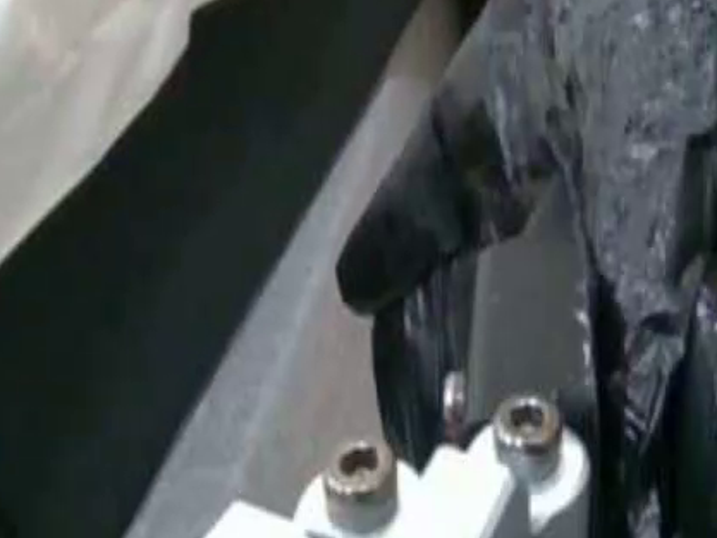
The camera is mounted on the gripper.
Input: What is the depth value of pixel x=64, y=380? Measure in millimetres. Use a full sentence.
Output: The distance between the lens and pixel x=64, y=380 is 368 mm.
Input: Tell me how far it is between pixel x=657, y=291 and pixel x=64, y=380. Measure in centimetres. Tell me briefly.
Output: Straight-line distance, pixel x=657, y=291 to pixel x=64, y=380: 30.9 cm.
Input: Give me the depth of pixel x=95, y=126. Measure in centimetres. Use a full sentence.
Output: The camera is separated from pixel x=95, y=126 by 34.5 cm.
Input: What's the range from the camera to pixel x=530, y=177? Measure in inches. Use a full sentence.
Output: Pixel x=530, y=177 appears at a camera distance of 5.6 in.
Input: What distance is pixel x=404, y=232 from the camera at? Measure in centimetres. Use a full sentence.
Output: The z-distance from the camera to pixel x=404, y=232 is 17.9 cm.
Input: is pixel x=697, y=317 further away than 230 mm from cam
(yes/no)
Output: No
